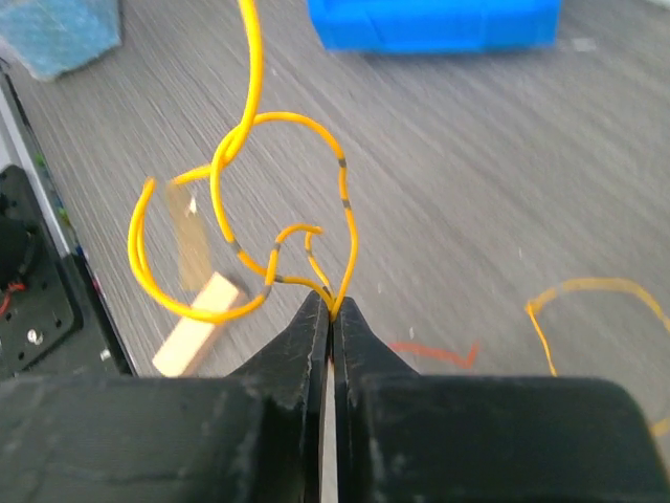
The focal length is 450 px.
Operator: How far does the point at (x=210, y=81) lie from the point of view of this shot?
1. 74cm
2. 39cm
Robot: 2.
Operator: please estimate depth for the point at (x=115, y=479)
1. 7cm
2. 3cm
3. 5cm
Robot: 2.
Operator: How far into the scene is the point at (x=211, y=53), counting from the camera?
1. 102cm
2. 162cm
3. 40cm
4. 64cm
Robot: 3.
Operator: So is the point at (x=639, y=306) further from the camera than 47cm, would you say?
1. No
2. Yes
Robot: 1.
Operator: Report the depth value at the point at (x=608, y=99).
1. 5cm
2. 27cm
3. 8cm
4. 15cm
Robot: 2.
